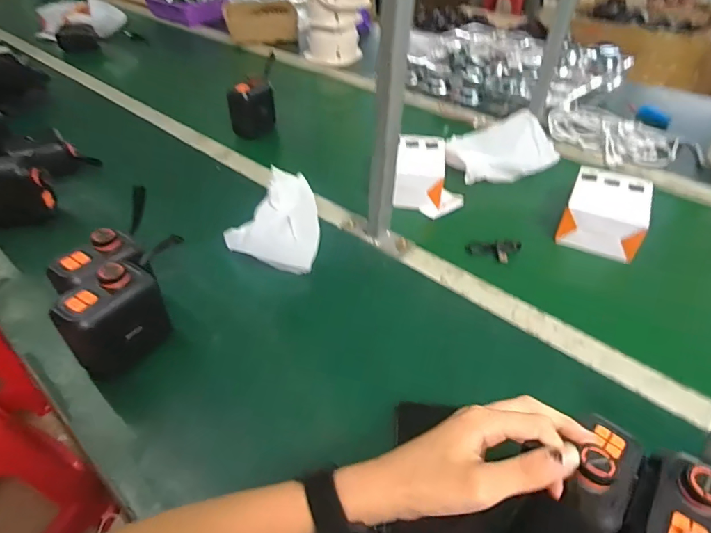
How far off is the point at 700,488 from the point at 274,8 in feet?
5.481

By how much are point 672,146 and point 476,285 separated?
21.98 inches

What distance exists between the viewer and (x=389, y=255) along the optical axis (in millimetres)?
599

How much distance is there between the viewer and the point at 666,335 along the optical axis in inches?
26.55

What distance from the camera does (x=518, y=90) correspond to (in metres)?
0.966

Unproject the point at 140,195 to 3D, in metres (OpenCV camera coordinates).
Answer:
(-0.239, -0.078, 0.495)

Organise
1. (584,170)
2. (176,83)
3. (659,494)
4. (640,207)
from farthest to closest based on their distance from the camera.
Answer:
1. (176,83)
2. (584,170)
3. (640,207)
4. (659,494)

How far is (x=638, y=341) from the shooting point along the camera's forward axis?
697 millimetres

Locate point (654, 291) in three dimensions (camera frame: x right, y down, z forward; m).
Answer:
(0.457, 0.038, 0.684)

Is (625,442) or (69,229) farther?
(69,229)

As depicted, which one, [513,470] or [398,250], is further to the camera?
[398,250]

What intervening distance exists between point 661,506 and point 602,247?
402 mm

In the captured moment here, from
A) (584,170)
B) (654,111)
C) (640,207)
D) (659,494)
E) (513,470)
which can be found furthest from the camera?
(654,111)

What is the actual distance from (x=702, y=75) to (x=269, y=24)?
5.984ft

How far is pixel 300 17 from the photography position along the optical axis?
1.344m

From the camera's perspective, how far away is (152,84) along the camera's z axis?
1542 mm

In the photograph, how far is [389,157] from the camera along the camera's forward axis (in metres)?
0.546

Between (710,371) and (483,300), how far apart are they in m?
0.375

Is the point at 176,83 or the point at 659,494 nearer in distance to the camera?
the point at 659,494

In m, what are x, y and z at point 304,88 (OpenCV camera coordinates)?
(-0.142, -0.497, 1.244)

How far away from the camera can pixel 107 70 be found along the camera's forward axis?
4.724 feet

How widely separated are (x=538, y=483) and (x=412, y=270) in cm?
34.5

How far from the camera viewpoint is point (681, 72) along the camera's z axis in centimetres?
174.9
